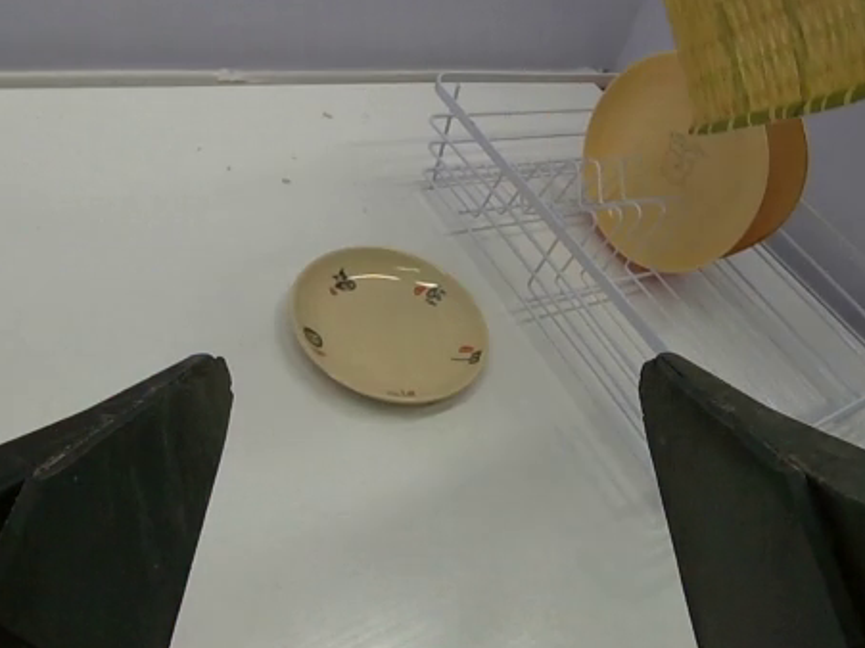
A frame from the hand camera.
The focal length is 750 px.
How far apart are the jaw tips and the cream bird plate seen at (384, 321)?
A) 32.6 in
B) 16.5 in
B)
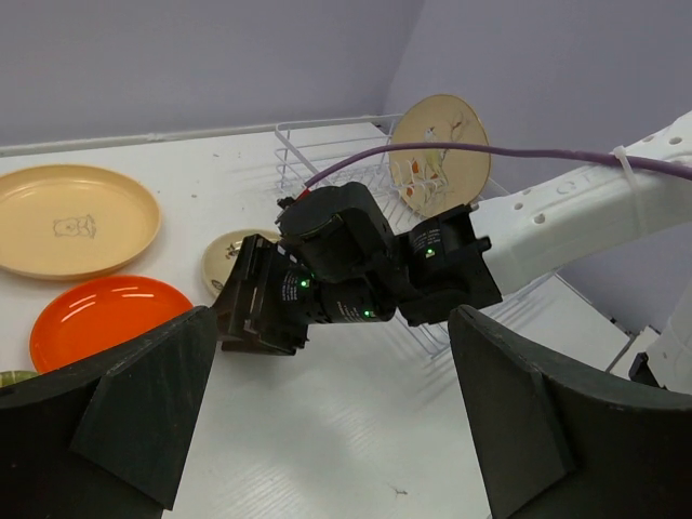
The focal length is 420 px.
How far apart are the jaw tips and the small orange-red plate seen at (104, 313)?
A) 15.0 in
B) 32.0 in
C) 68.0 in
A)
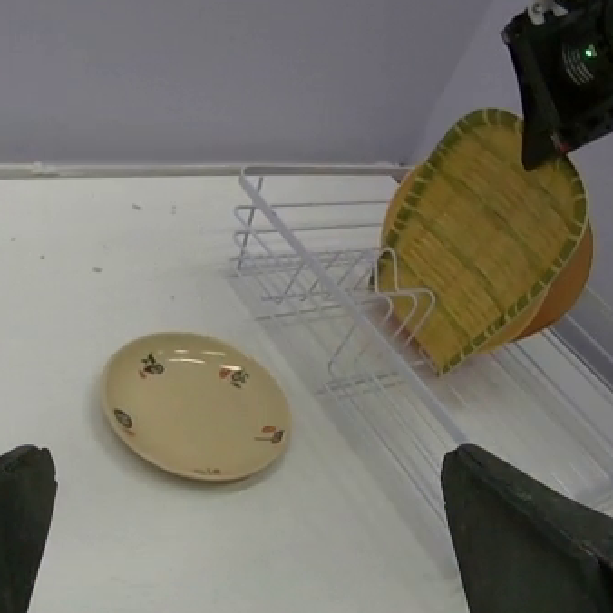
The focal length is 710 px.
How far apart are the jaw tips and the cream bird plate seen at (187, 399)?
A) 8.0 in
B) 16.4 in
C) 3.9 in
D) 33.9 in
B)
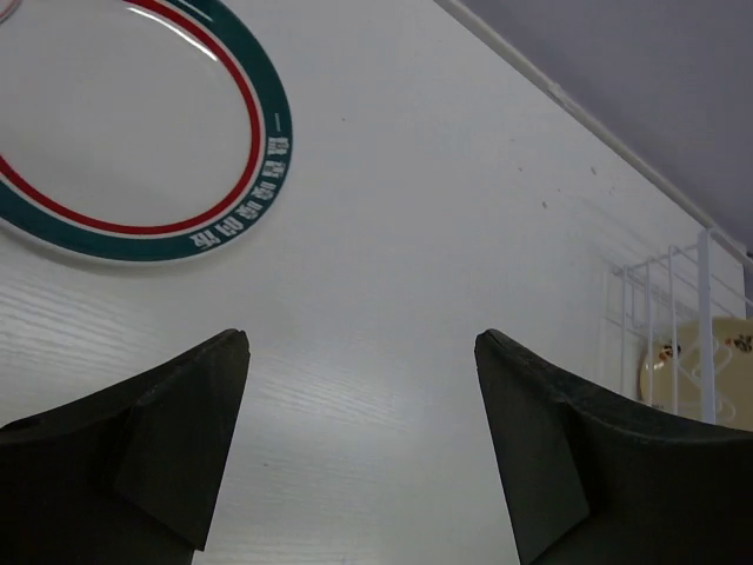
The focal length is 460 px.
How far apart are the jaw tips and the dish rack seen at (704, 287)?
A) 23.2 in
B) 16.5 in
B)
